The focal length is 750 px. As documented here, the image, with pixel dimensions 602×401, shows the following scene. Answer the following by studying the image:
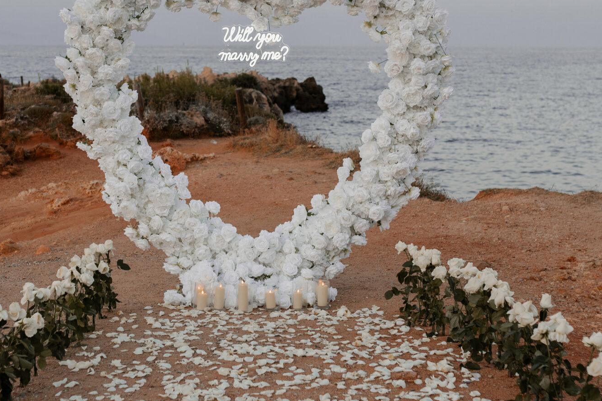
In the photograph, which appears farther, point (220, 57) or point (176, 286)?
point (220, 57)

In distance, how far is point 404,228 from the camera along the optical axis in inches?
385

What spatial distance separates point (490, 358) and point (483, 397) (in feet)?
1.38

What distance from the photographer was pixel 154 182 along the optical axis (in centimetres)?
619

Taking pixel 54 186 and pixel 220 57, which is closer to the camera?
pixel 220 57

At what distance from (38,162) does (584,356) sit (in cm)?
1266

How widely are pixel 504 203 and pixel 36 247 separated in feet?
21.2

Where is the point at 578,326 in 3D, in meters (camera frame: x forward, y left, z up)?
(5.97, -2.14, -0.97)

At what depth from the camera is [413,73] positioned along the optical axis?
612 centimetres

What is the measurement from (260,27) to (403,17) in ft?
3.82

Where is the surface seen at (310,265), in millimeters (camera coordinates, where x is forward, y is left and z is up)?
(6540, -78, -559)

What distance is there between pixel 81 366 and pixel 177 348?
70cm

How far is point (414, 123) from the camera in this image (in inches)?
243

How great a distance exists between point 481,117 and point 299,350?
30739mm

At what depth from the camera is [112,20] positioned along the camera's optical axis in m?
5.72

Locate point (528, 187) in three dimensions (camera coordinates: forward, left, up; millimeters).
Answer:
(15590, -4615, 273)

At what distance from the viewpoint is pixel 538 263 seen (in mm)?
8013

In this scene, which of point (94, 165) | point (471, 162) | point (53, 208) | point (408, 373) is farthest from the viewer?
point (471, 162)

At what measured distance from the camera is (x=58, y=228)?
10.0 meters

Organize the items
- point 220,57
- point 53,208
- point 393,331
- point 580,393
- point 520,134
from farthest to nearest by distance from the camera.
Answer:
point 520,134
point 53,208
point 220,57
point 393,331
point 580,393

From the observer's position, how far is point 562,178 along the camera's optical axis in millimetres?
18319

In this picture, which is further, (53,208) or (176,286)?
(53,208)

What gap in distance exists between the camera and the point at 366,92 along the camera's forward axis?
5525 centimetres
